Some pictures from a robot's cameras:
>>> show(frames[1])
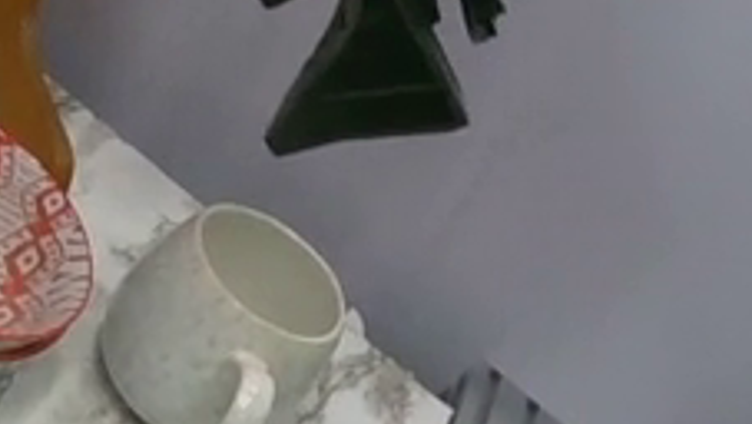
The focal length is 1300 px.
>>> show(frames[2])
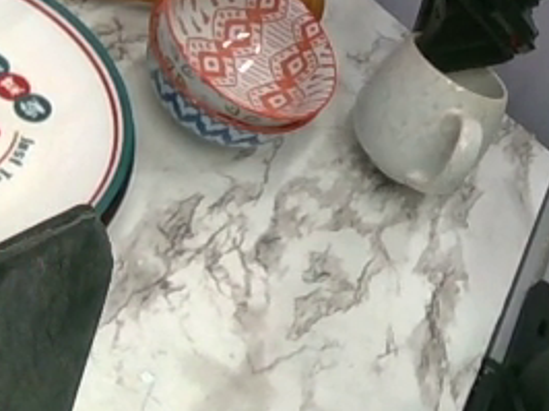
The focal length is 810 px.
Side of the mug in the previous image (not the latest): left.
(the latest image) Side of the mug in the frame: right.
